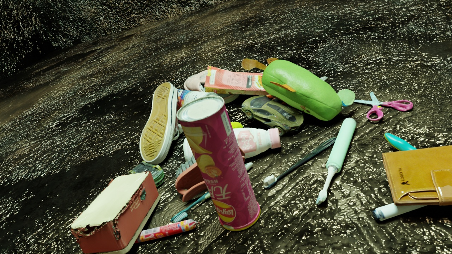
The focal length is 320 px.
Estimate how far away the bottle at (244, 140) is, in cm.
67.5
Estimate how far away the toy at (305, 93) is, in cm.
72.8
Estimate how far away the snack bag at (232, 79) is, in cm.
90.7
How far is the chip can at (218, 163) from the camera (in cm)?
49.3
